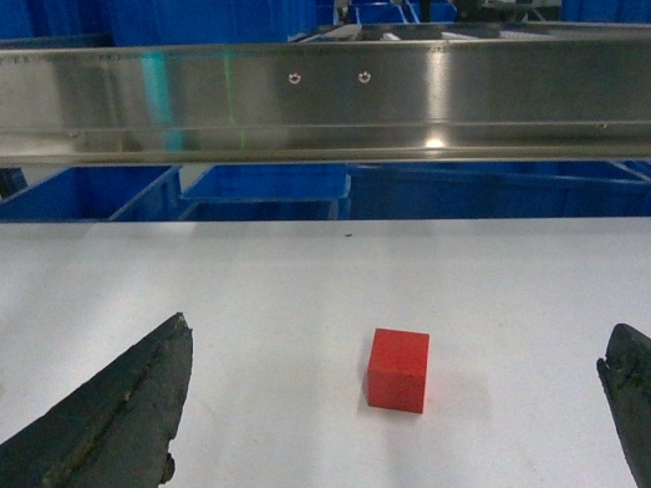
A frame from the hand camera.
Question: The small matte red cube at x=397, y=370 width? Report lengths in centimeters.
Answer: Approximately 3.6 cm.

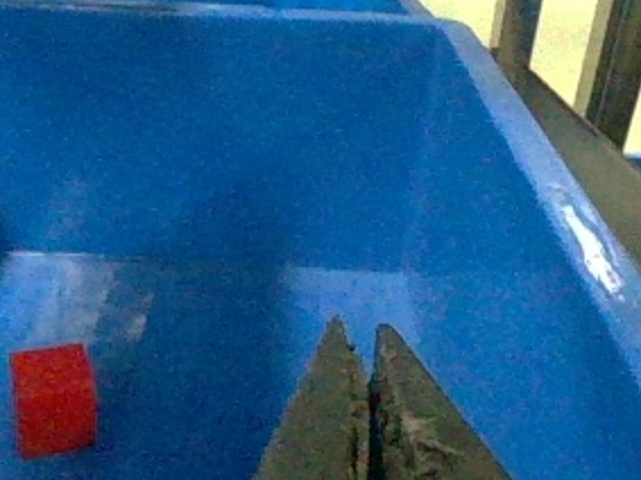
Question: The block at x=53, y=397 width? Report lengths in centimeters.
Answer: Approximately 3.7 cm.

